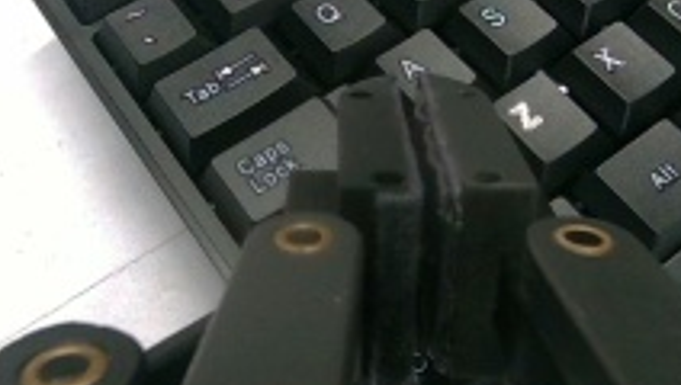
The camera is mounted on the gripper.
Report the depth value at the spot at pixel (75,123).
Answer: Somewhere near 5.7 in.
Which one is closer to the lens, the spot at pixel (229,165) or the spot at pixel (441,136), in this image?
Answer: The spot at pixel (441,136).
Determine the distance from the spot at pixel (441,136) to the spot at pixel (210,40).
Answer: Roughly 2.3 in in a straight line.
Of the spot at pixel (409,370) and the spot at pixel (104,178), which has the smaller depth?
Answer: Closer: the spot at pixel (409,370)
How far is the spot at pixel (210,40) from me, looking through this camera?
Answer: Roughly 5.1 in from the viewpoint.
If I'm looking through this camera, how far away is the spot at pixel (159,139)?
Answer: Around 4.7 in.
